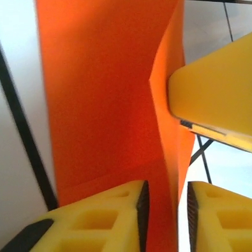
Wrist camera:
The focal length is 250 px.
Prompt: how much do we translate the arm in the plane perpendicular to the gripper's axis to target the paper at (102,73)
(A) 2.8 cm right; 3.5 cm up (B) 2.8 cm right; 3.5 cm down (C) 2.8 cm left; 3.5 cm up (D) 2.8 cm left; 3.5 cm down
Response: C

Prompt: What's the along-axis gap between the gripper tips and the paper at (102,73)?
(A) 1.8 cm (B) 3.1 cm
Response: B

